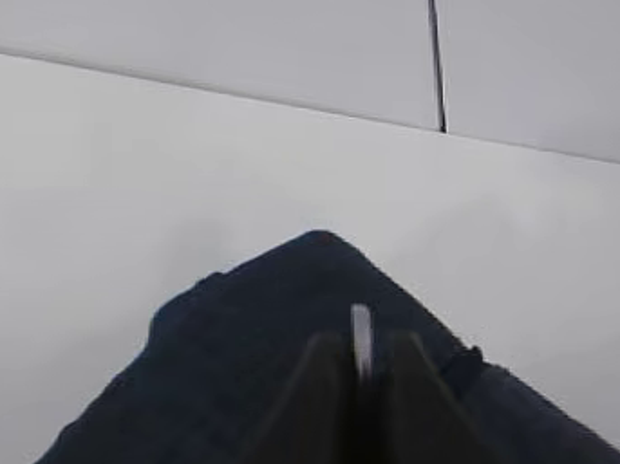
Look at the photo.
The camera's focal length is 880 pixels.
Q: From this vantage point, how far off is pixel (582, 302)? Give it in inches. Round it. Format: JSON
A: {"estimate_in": 17}
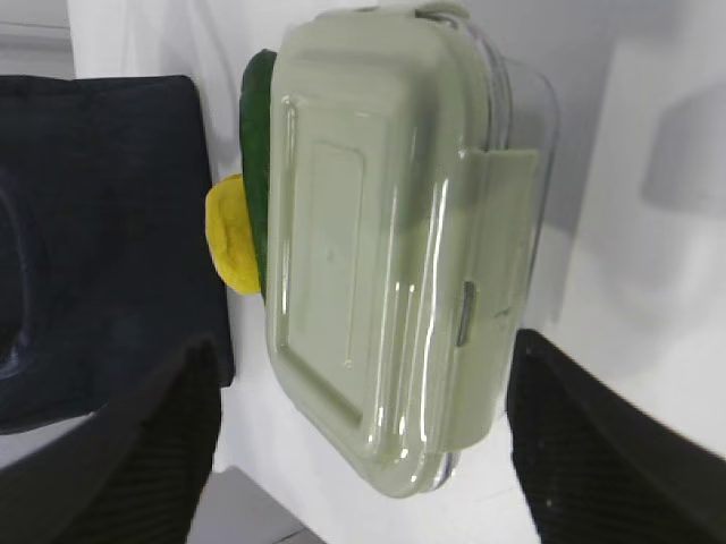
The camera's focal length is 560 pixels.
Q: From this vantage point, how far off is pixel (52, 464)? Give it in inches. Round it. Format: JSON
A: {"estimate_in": 3}
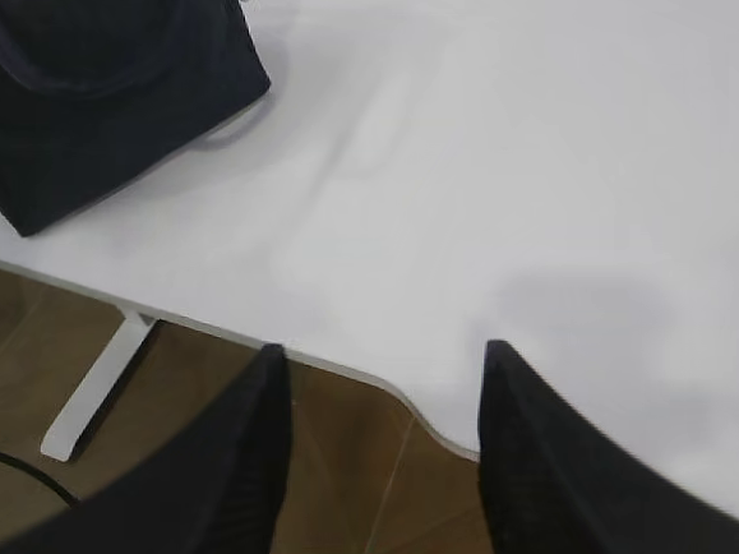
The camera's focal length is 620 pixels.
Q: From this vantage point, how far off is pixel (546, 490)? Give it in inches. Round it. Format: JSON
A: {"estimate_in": 3}
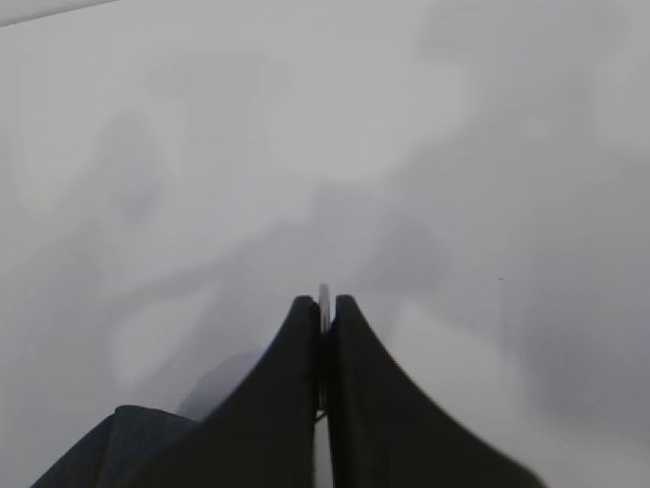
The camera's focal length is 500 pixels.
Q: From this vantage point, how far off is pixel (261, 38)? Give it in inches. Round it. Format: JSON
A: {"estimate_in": 14}
